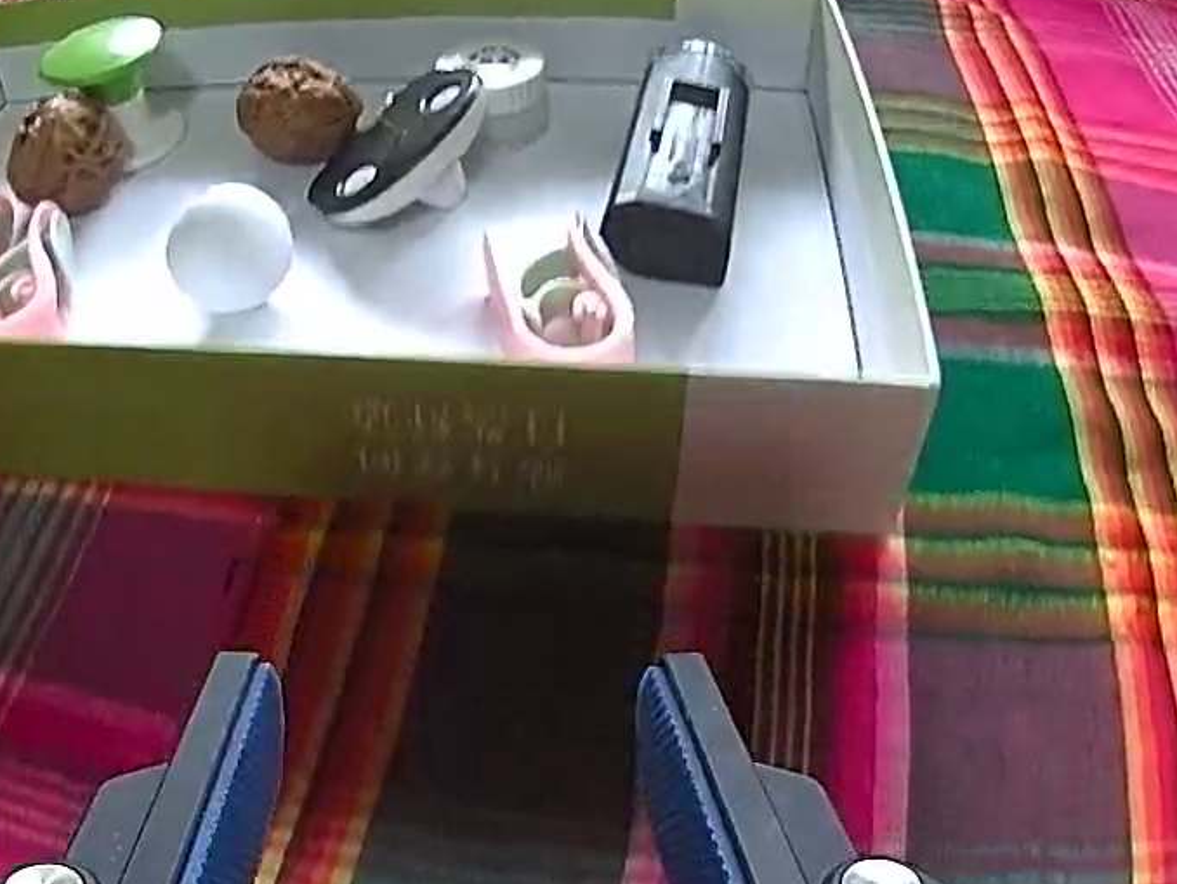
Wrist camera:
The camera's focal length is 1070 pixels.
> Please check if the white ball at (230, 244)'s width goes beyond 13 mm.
yes
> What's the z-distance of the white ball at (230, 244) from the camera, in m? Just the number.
0.20
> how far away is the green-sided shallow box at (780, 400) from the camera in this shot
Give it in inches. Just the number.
6
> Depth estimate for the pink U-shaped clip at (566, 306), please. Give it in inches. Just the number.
8
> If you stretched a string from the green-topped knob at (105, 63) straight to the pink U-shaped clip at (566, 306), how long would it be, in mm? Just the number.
135
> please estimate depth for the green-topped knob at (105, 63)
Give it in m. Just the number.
0.24
